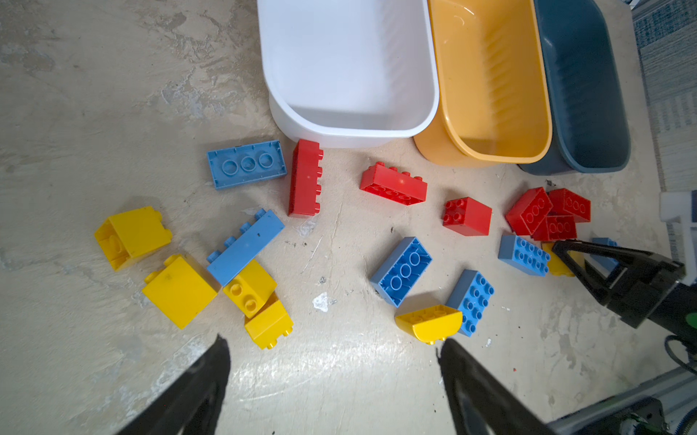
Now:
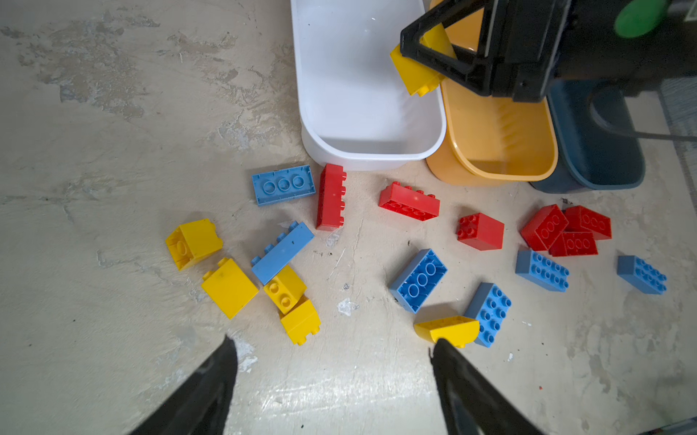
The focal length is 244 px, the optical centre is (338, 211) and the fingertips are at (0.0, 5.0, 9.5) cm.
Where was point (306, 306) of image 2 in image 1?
[275, 308]
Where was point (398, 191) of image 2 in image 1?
[382, 173]
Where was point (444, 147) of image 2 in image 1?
[436, 123]
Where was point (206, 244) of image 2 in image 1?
[149, 238]
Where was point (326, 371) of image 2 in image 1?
[299, 373]
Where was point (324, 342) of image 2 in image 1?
[297, 342]
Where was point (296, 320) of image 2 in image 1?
[263, 325]
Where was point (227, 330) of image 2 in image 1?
[183, 336]
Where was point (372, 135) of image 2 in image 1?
[354, 107]
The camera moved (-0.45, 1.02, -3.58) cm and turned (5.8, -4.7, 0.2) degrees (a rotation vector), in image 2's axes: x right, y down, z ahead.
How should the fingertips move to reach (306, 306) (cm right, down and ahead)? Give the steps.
In image 1: (275, 308)
Lens distortion: small
Corrected for the turn = (275, 308) rotated by (-5.8, 4.7, -0.2) degrees = (294, 336)
Shift in y = 336 - 306 = 30 px
Pixels from centre = 336 - 211 = 125 px
Depth = (focal length * move down - pixels from centre * move ahead) / shift = (244 * 1.02 - 125 * (-3.58)) / 30 = (248.88 - (-447.5)) / 30 = 696.38 / 30 = 23.2 cm
Right of the camera ≈ -3.0 cm
Down from the camera ≈ 8.5 cm
From the fingertips = (right, down, depth) - fingertips = (-3.0, 8.5, 23.2) - (0.0, 5.0, 9.5) = (-3.0, 3.5, 13.7) cm
Between the fingers? no
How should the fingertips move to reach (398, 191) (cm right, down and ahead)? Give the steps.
In image 1: (382, 173)
Lens distortion: small
Corrected for the turn = (382, 173) rotated by (-5.8, 4.7, -0.2) degrees = (402, 197)
Shift in y = 197 - 191 = 6 px, too small to triangulate
Estimated depth ≈ 27.7 cm
Right of the camera ≈ 6.9 cm
Down from the camera ≈ -2.1 cm
From the fingertips = (right, down, depth) - fingertips = (6.9, -2.1, 27.7) - (0.0, 5.0, 9.5) = (6.9, -7.1, 18.2) cm
Between the fingers? no
